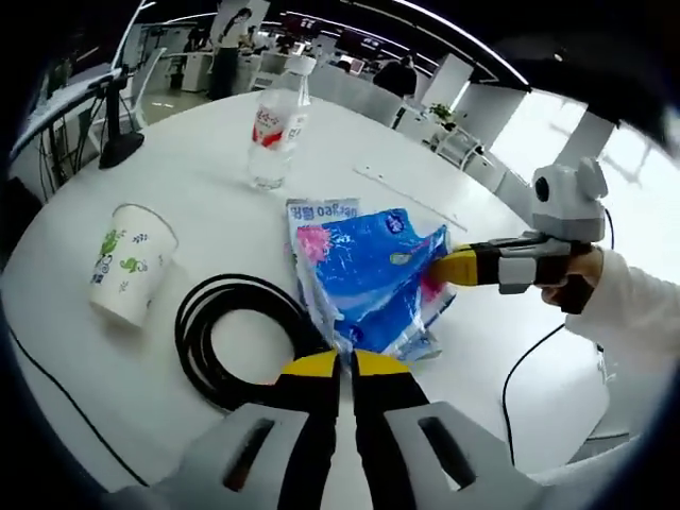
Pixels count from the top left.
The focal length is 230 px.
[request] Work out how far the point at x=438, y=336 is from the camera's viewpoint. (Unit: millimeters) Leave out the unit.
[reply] 231
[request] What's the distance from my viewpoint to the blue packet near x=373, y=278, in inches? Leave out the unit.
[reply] 6.4
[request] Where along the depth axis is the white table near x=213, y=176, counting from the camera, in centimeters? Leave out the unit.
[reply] 25.2
